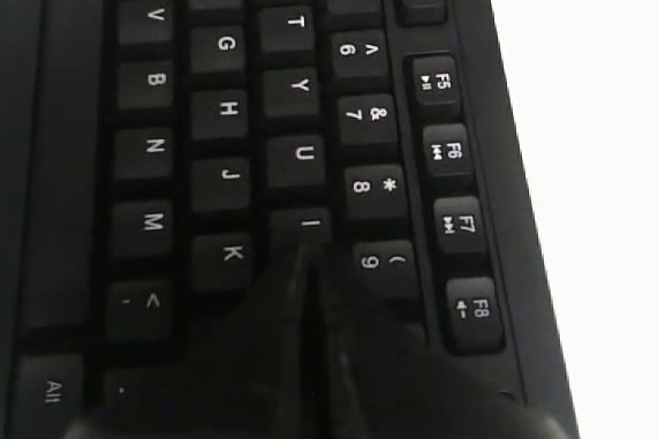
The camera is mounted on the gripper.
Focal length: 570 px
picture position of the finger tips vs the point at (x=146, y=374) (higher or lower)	Higher.
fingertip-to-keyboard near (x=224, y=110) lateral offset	0.022 metres left.
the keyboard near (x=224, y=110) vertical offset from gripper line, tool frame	0.033 metres up.
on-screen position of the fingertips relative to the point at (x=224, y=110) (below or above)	Below.
